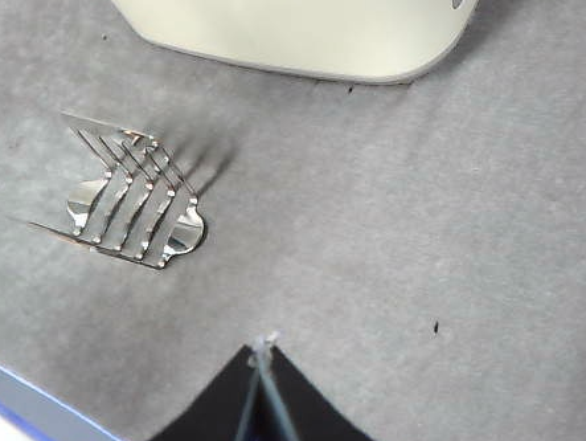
the point at 17,322 distance from viewpoint - 40.0 centimetres
the point at 442,248 distance from the point at 550,179 - 6.8 centimetres
Distance (the point at 3,347, the point at 458,172) - 31.6 centimetres
the point at 3,347 distance to camera - 39.6 centimetres
